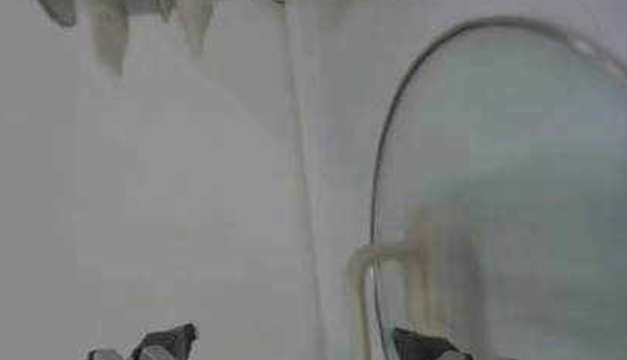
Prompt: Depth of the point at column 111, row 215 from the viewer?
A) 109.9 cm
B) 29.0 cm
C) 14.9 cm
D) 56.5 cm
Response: D)

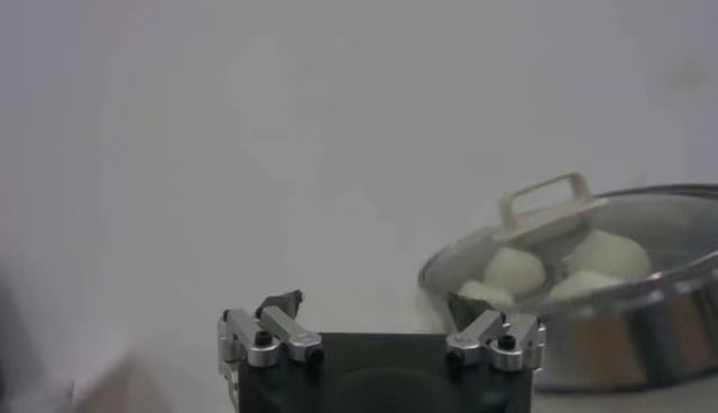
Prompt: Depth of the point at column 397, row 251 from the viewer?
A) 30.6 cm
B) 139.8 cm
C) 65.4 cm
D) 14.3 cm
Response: C)

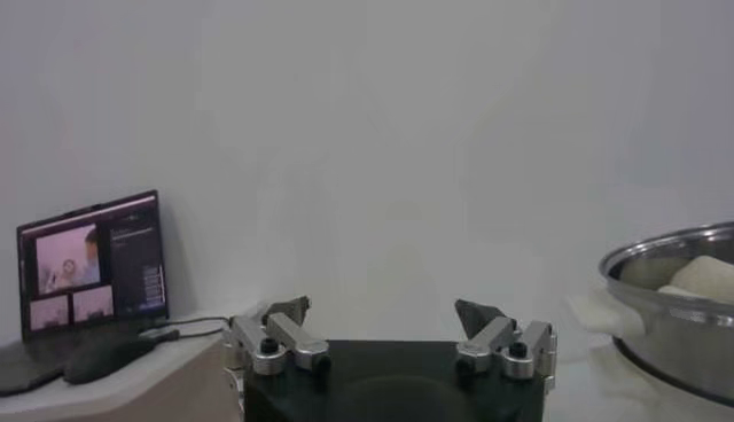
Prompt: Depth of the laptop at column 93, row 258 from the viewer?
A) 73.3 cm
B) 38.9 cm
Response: A)

